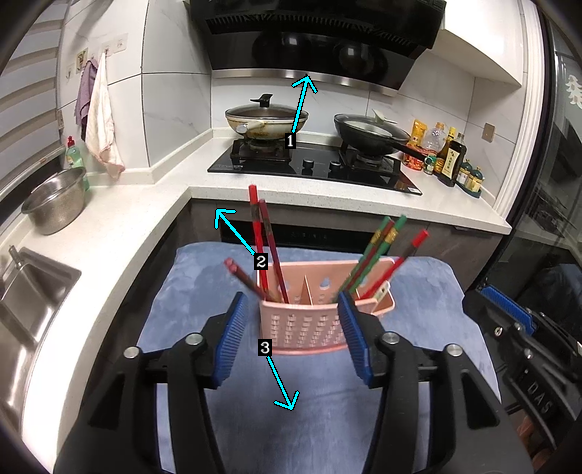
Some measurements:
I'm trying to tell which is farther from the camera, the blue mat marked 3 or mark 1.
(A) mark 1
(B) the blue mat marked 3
(A) mark 1
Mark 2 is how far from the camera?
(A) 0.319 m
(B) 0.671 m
(B) 0.671 m
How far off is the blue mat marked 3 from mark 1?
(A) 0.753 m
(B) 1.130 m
(B) 1.130 m
